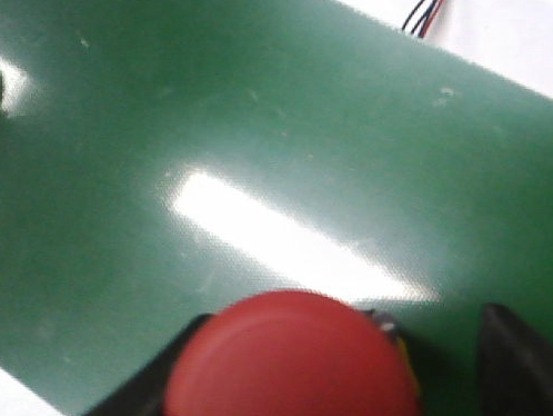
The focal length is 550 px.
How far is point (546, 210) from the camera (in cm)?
15.3
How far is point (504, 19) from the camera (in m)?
0.245
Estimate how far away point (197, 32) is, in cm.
17.7
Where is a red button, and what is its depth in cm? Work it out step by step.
Position in the image: (290, 389)
Edge pixels: (169, 386), (413, 386)
Span in the image = 413 - 169 = 244 px
Physical span: about 3.9 cm
Depth = focal length * physical span / span in the image = 550 * 3.9 / 244 = 8.8 cm
